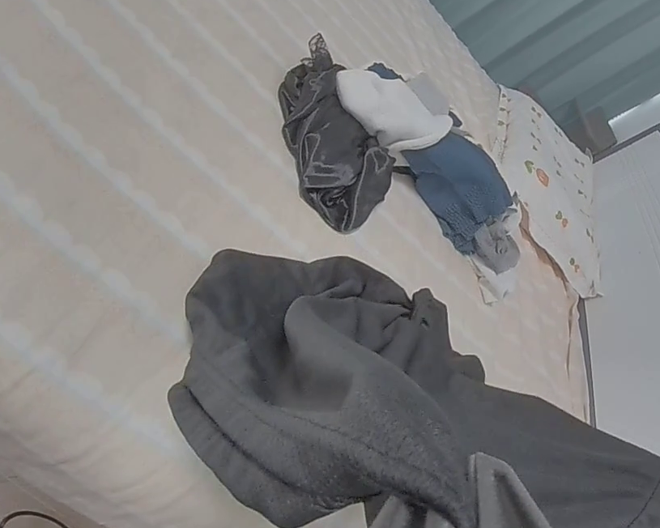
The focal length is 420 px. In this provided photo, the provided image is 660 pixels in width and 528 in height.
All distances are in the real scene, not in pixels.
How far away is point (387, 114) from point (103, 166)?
1.143ft

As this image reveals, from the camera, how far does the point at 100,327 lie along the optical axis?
12.07 inches

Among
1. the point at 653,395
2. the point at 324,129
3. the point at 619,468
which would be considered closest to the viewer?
the point at 619,468

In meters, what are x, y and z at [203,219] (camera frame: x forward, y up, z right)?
(0.401, 0.041, -0.119)

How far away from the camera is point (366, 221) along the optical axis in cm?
55.1

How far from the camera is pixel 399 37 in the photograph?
2.902 ft

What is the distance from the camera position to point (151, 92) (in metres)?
0.41

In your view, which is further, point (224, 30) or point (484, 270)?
point (484, 270)

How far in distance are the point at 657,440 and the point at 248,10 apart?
3.192 ft

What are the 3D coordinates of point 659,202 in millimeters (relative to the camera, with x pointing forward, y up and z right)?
(911, 170, 896)

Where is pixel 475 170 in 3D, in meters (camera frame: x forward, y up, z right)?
(0.594, 0.142, 0.214)

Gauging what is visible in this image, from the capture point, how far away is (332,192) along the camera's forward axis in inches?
19.82

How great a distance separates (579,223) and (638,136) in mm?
662

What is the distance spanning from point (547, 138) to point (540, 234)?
1.445 ft

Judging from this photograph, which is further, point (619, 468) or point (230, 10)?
point (230, 10)

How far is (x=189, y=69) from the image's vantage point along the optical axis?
452 mm

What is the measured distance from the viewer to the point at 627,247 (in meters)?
0.91

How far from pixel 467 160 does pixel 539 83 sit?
133.5 cm

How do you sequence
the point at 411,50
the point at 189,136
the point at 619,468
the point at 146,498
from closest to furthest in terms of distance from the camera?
the point at 619,468 → the point at 146,498 → the point at 189,136 → the point at 411,50

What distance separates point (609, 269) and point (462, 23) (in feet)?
3.89

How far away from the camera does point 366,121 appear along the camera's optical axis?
543 mm

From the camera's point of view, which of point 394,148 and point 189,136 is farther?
point 394,148

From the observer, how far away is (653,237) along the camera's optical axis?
85.6 cm
